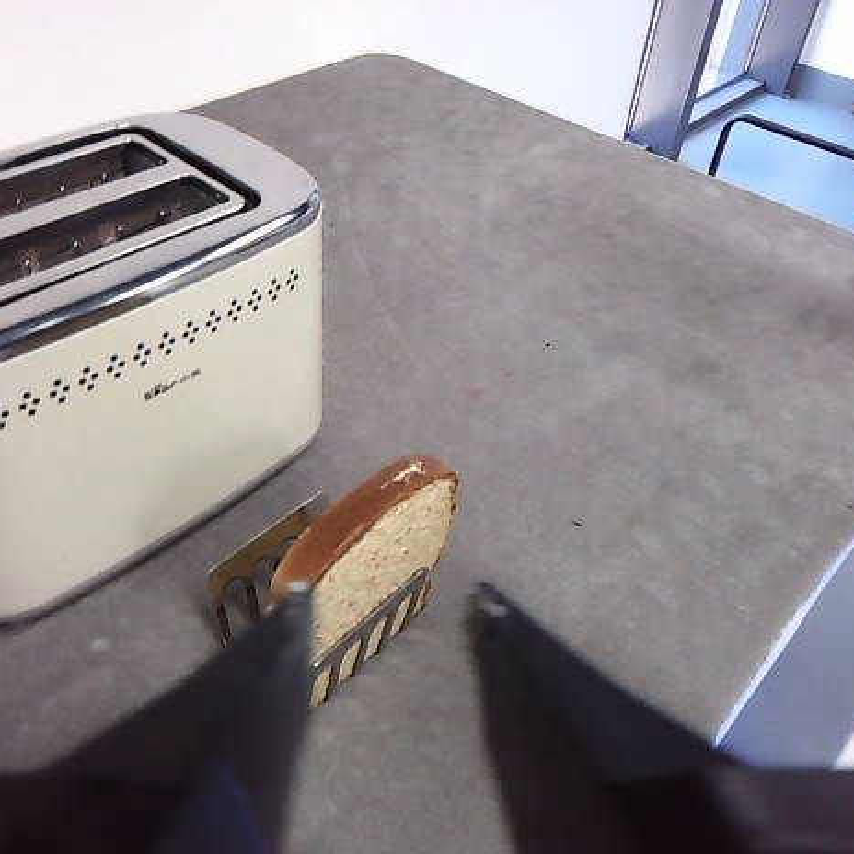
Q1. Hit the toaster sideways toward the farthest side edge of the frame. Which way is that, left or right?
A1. Right.

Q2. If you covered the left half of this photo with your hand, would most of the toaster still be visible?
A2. No.

